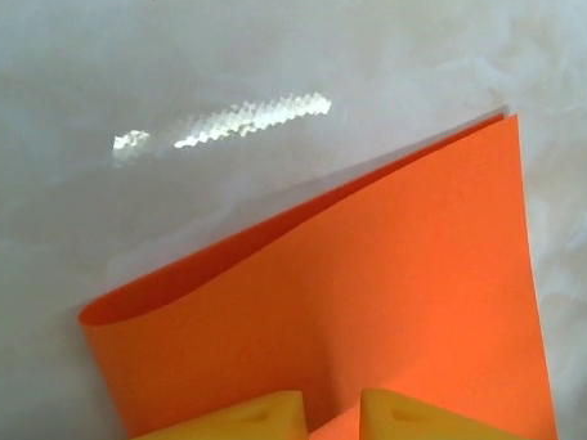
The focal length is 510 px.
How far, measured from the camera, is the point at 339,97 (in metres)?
0.088

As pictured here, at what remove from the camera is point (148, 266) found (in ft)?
0.254

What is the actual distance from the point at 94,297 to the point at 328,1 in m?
0.060

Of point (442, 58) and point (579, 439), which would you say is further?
point (579, 439)

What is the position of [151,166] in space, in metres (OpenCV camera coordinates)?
(-0.021, -0.008, 0.075)

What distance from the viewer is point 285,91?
0.274ft

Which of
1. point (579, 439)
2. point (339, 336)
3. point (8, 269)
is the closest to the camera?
point (8, 269)

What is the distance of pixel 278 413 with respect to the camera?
0.078m

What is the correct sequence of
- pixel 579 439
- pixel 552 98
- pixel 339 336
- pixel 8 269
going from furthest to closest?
1. pixel 579 439
2. pixel 552 98
3. pixel 339 336
4. pixel 8 269

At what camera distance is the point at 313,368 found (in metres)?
0.093

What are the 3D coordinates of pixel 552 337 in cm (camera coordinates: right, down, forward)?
(6.9, 3.2, 13.0)

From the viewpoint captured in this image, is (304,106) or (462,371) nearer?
(304,106)

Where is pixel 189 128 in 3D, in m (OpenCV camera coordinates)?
(-0.015, -0.014, 0.077)

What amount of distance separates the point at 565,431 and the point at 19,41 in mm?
161

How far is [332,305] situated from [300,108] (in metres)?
0.036

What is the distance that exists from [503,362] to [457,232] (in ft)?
0.129

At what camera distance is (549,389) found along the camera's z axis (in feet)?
0.435

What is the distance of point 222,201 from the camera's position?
81 millimetres

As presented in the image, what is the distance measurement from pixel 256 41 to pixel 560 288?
10.1 cm

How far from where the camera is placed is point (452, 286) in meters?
0.108

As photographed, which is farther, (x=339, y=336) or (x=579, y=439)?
(x=579, y=439)

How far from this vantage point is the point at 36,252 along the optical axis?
70mm

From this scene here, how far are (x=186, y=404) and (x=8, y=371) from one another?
2.6 cm
